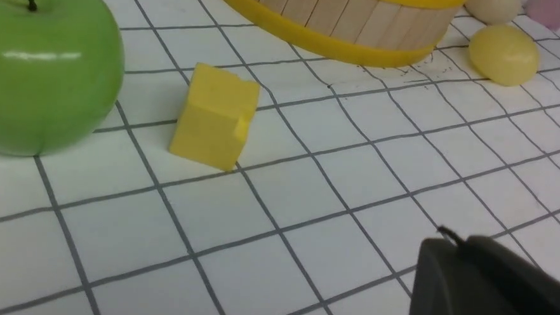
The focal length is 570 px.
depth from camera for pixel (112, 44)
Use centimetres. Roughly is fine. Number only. 23
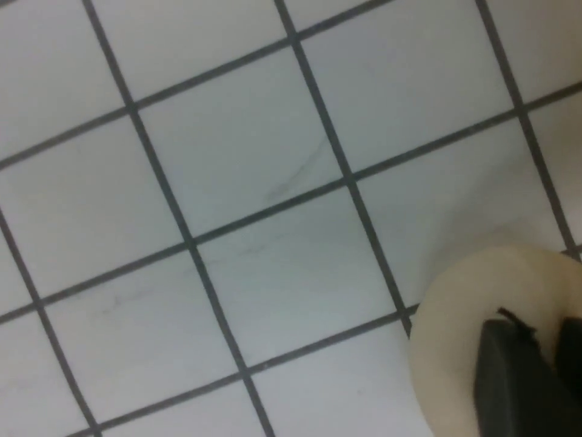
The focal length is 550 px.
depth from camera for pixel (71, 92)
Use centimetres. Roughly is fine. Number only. 16
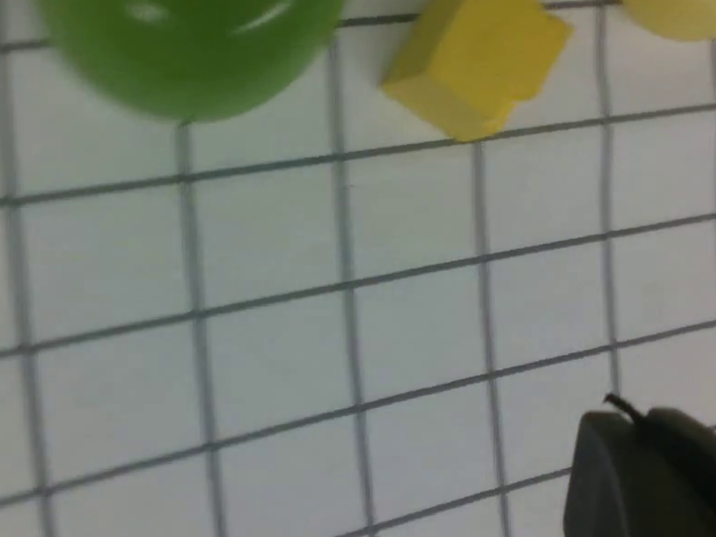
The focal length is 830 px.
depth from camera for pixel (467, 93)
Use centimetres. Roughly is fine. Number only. 24
